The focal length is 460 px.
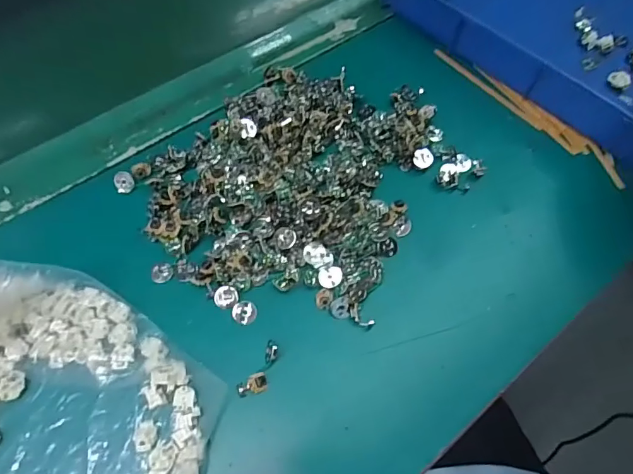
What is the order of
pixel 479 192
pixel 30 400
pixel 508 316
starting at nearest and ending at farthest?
pixel 30 400 → pixel 508 316 → pixel 479 192

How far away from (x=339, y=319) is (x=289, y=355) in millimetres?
41

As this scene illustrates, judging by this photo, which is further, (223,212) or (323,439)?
(223,212)

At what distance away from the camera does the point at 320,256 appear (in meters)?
0.326

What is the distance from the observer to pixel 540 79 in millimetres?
381

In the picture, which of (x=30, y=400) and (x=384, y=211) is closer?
(x=30, y=400)

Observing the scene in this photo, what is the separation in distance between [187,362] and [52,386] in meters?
0.081

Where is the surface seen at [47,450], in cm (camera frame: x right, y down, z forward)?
(-15.7, 12.6, 27.5)

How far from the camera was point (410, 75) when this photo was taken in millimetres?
417

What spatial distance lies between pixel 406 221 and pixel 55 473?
275mm

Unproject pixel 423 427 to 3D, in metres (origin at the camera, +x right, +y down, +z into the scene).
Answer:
(0.069, 0.124, 0.299)

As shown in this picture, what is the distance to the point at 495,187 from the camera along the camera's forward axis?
0.365 m

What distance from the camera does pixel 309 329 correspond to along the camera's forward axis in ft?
1.026

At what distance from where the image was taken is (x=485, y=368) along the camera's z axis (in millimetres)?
308

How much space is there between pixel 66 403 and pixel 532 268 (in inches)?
12.81

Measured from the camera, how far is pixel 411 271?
33.4 centimetres

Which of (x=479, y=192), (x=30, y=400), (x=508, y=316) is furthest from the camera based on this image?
(x=479, y=192)

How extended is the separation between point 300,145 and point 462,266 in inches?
6.10

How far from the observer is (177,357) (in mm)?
294

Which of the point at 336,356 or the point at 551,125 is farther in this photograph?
the point at 551,125

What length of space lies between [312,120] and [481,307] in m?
0.191

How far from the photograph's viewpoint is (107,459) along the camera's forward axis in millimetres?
274

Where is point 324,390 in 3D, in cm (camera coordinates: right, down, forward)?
(0.5, 10.1, 30.5)
